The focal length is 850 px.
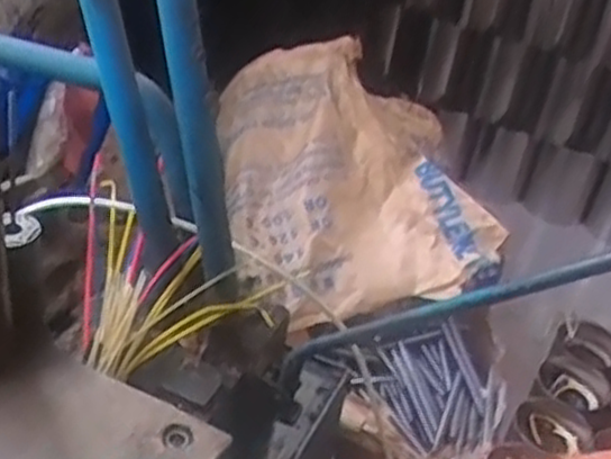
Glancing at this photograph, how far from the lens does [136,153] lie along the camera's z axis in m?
0.635

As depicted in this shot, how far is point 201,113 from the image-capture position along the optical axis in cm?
59.4

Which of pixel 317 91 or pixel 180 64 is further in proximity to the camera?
pixel 317 91

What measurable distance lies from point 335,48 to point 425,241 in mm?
330

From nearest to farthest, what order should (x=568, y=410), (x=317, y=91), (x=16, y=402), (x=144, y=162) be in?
(x=16, y=402) < (x=144, y=162) < (x=568, y=410) < (x=317, y=91)

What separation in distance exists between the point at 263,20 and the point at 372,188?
0.490 metres

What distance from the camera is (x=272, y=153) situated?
1131 millimetres

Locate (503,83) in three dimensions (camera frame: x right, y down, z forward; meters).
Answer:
(0.361, -0.265, 1.565)

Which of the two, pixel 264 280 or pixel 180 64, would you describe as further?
pixel 264 280

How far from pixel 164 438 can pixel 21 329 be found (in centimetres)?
12.4

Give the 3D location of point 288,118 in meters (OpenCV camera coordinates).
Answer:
(-0.024, -0.155, 1.190)

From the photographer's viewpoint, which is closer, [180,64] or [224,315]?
[180,64]

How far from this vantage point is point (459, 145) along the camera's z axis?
5.605 ft

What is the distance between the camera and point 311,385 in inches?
33.74

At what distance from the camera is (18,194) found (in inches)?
30.05

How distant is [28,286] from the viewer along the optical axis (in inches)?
22.09

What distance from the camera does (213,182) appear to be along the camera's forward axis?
2.077 feet

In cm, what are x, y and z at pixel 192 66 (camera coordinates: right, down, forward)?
(-7.7, -11.1, 57.9)

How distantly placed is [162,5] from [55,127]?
253 mm

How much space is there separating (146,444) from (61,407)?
60 mm

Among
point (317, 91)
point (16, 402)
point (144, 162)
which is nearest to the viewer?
point (16, 402)

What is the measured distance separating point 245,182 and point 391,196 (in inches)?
7.49

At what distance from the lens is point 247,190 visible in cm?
110.9
